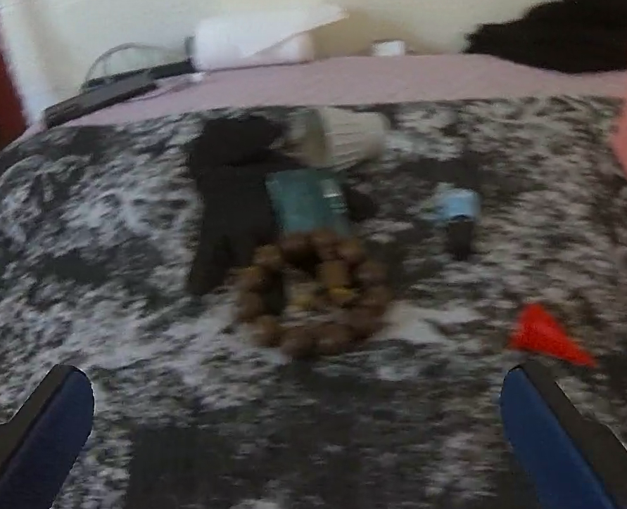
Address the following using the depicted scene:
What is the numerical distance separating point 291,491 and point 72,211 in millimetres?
317

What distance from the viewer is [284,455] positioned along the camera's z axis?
9.12 inches

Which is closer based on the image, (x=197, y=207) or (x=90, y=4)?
(x=197, y=207)

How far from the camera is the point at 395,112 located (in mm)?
472

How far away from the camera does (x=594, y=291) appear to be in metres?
0.286

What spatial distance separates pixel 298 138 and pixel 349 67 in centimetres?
21.4

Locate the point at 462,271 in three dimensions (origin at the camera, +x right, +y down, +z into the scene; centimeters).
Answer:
(9.9, 1.3, 31.4)

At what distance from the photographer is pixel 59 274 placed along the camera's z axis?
0.342m

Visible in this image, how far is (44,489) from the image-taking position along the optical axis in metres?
0.079

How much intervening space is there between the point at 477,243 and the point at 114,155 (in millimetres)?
362

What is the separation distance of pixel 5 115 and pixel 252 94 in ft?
2.082

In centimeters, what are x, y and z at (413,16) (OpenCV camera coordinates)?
(15.6, -35.9, 66.8)

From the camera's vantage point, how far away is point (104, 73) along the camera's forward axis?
753 mm

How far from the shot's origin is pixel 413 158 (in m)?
0.412

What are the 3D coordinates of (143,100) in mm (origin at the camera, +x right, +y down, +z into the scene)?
(-215, -193, 570)

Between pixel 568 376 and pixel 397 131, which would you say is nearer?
pixel 568 376

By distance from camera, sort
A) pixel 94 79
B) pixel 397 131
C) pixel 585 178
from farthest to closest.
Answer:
pixel 94 79 > pixel 397 131 > pixel 585 178

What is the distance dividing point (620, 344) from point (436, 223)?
16.0 centimetres

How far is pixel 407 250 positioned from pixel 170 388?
0.182m

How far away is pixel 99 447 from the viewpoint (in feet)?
0.775

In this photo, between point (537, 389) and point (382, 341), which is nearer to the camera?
point (537, 389)

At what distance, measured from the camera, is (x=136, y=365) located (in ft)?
0.910

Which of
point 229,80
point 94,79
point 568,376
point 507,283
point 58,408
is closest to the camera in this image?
point 58,408
